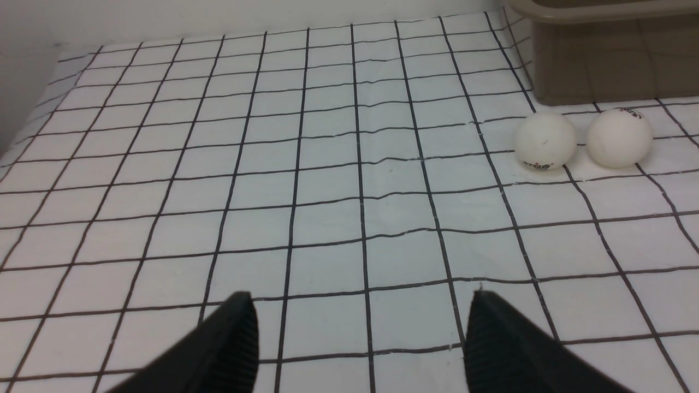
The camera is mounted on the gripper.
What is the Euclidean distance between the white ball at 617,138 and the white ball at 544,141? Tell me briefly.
Straight-line distance, the white ball at 617,138 to the white ball at 544,141: 1.8 inches.

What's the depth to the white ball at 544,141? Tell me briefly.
In this image, the depth of the white ball at 544,141 is roughly 12.8 inches.

